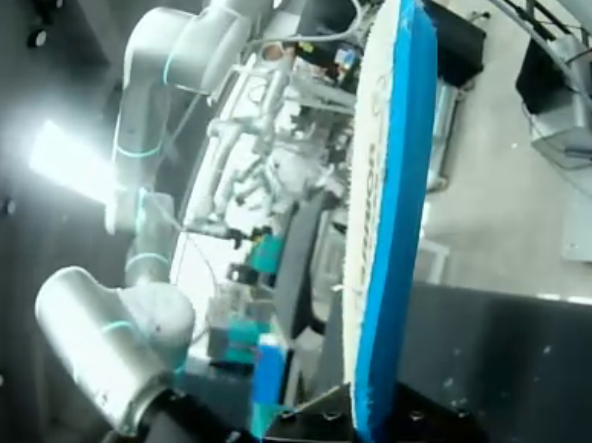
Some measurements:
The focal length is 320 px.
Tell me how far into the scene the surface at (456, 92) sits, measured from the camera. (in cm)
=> Roughly 185 centimetres.
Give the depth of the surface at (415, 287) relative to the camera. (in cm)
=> Roughly 45 centimetres.
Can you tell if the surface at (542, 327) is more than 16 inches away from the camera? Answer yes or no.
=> No.
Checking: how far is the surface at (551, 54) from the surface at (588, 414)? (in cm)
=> Roughly 71 centimetres.
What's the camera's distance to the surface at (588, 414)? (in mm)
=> Roughly 126 millimetres.
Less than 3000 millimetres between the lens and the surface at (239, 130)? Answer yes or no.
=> Yes.
